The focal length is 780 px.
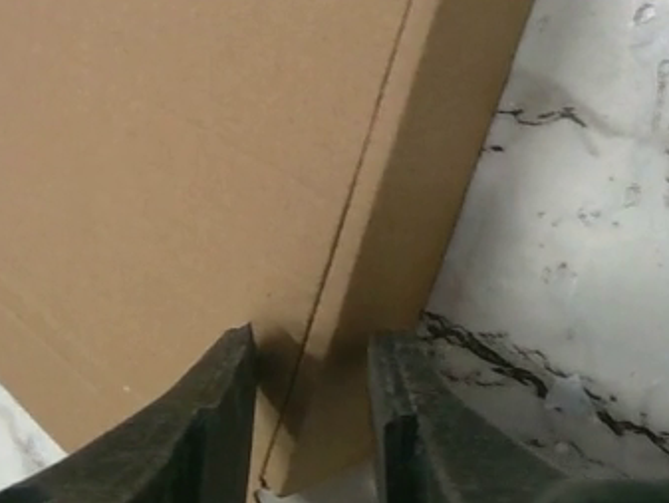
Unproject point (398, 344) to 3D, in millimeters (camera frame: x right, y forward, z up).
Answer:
(11, 130, -15)

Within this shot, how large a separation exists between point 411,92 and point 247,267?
48 millimetres

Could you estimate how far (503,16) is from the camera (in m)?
0.14

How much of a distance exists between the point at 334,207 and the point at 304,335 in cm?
2.5

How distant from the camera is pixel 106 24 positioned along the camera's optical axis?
0.574 ft

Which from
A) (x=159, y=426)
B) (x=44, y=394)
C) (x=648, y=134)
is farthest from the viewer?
(x=44, y=394)

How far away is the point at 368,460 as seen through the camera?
0.18 m

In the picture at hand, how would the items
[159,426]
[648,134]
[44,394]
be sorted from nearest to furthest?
[159,426]
[648,134]
[44,394]

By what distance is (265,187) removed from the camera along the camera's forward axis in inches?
5.84

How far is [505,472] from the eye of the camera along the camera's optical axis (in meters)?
0.08

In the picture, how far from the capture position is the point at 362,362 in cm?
15.4

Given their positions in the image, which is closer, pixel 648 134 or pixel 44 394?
pixel 648 134

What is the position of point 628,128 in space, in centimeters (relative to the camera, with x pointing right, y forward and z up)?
(5.1, 13.5, 2.2)

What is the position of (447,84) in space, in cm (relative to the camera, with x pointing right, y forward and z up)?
(2.0, 13.4, 2.9)

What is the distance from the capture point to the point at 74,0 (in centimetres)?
18.2

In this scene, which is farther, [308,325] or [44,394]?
[44,394]

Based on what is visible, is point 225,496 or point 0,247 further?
point 0,247

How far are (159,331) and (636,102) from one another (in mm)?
107

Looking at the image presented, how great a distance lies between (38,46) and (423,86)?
0.363 feet

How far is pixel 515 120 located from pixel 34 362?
13.7cm

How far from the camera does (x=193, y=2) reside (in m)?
0.16

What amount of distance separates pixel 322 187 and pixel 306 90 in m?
0.02

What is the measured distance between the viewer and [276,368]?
15.0cm
